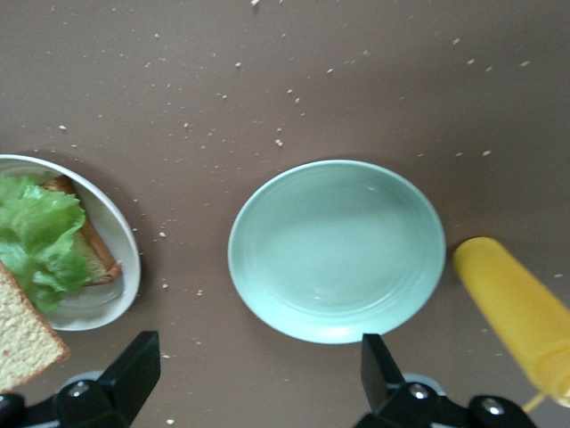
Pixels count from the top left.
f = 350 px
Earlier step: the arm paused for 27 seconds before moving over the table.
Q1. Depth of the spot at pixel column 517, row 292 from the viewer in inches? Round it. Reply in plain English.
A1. Approximately 10 inches.

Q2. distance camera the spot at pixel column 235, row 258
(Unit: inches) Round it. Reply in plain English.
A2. Roughly 13 inches from the viewpoint.

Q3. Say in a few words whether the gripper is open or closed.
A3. The gripper is open.

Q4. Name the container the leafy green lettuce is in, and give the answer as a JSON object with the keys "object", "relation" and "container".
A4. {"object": "lettuce", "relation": "in", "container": "white dish"}

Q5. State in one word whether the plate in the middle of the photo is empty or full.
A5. Empty

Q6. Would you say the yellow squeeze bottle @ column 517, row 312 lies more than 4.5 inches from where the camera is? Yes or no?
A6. yes

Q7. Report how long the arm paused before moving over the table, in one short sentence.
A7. The arm paused for 27 seconds.

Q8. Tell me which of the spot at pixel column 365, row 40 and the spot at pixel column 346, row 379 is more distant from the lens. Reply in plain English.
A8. That's the spot at pixel column 346, row 379.

